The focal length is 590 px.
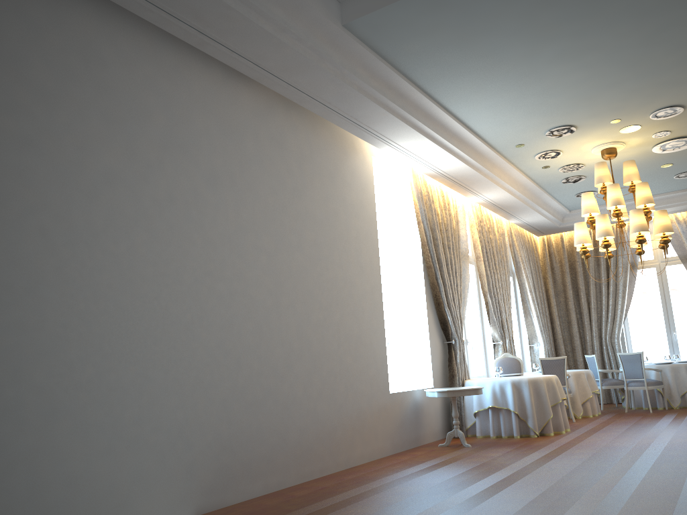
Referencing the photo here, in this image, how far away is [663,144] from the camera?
9389 millimetres

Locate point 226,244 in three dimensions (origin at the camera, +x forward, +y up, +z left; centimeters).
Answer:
(566, 12, 111)

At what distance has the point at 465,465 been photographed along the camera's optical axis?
6509 mm

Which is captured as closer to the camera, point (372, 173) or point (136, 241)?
point (136, 241)

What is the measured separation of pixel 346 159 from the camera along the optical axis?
7821 mm

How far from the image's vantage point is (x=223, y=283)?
5.54 meters

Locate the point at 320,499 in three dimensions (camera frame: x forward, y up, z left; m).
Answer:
(5.19, -2.12, 0.20)

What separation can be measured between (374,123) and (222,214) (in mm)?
2558

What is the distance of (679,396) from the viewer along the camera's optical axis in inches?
444

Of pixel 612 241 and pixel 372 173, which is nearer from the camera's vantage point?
pixel 372 173

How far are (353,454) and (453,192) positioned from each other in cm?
547

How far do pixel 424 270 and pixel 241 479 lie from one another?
488 cm

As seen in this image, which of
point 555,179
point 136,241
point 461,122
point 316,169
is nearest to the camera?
point 136,241

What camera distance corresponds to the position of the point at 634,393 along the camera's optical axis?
11.8 m

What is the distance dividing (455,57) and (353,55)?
113 cm

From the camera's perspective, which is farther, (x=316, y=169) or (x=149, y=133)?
(x=316, y=169)

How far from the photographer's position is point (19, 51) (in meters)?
4.19

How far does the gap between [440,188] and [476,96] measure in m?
2.90

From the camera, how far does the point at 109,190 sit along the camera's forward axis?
4.65m

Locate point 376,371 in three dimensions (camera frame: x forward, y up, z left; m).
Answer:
(7.62, -1.46, -0.42)

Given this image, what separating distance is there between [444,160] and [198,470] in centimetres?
570

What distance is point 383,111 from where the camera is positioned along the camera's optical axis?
7.00 m

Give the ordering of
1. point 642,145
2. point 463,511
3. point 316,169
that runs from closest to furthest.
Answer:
1. point 463,511
2. point 316,169
3. point 642,145
